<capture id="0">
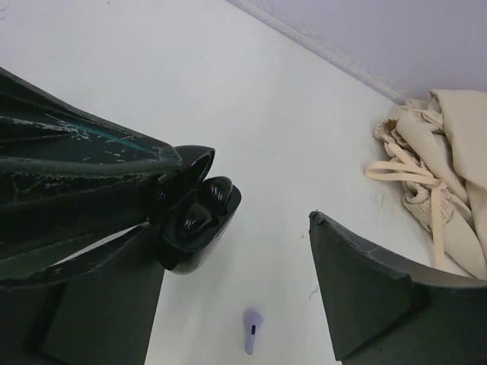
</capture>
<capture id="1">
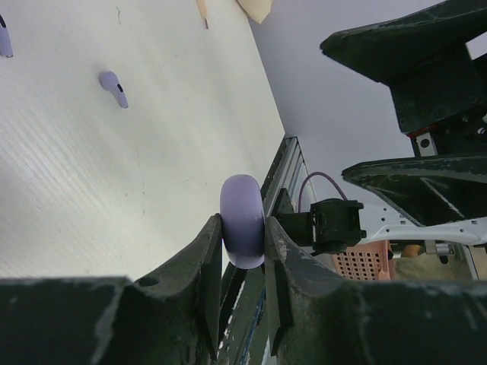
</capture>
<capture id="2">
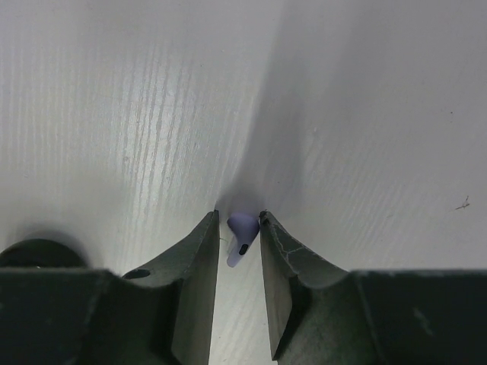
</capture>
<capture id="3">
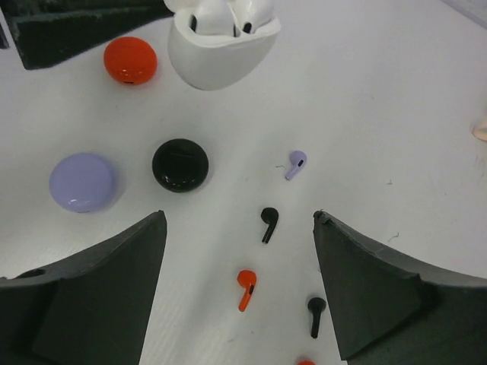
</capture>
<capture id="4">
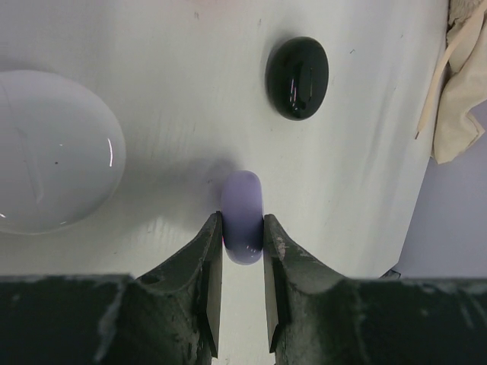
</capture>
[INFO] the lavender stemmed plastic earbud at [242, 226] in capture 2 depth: 0.15 m.
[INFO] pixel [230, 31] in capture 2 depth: 0.12 m.
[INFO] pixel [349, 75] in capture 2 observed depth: 0.13 m.
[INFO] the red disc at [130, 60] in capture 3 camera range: 0.28 m.
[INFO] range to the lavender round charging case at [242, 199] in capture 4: 0.14 m.
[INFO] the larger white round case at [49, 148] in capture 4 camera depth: 0.09 m.
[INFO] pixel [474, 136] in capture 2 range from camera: 0.13 m.
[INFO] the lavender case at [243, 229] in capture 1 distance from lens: 0.13 m.
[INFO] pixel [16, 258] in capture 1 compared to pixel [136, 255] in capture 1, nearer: Pixel [16, 258] in capture 1.
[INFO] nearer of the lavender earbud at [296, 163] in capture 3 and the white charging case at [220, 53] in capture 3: The white charging case.
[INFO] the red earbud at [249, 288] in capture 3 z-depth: 0.24 m.
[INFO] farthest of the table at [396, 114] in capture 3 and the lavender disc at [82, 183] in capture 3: The table.
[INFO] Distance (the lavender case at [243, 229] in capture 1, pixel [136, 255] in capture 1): 0.16 m.
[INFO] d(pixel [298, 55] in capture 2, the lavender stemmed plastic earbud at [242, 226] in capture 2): 0.08 m.
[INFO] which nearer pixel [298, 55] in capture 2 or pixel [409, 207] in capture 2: Pixel [298, 55] in capture 2.
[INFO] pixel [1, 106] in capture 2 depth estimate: 0.14 m.
